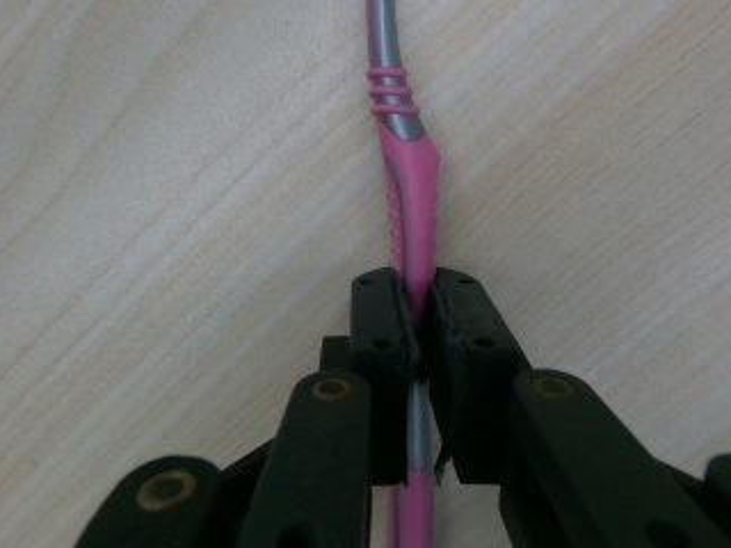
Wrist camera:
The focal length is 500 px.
Prompt: Find the distance between the toothbrush located at column 410, row 206 and the camera. (in mm)
Response: Approximately 87 millimeters

Prompt: Is the spot at pixel column 391, row 377 more remote from the camera than the spot at pixel column 574, row 307?
Response: No

Prompt: What distance separates the spot at pixel column 478, row 275 from the camera in mm?
Response: Approximately 110 millimeters

Prompt: The spot at pixel column 307, row 263: less than 200 millimeters from camera?
Response: Yes

Prompt: Estimate the camera's range to the spot at pixel column 499, row 215. (in mm)
Response: Approximately 107 millimeters

Prompt: Tell me how far into the scene the spot at pixel column 501, row 62 sits, measured from the camera. (in mm)
Response: Approximately 102 millimeters

Prompt: Distance of the spot at pixel column 661, row 250 from the lens in mm?
Response: Approximately 107 millimeters

